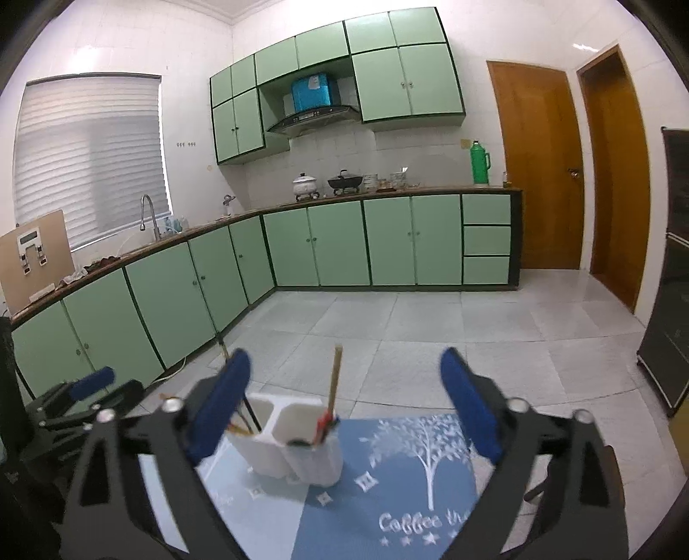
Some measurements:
Input: Estimate the camera's range to the spot at (x=286, y=337). (Unit: m)
Output: approx. 1.7 m
Input: Estimate the camera's range to the spot at (x=184, y=378). (Unit: m)
Output: approx. 1.3 m
Input: Estimate the camera's range to the spot at (x=223, y=76). (Unit: m)
Output: approx. 1.9 m
Input: Estimate the camera's range to the spot at (x=312, y=312). (Unit: m)
Output: approx. 2.0 m
Input: Estimate the camera's range to the spot at (x=242, y=280). (Unit: m)
Output: approx. 2.1 m
Input: Estimate the camera's range to the spot at (x=433, y=430). (Unit: m)
Output: approx. 0.4 m
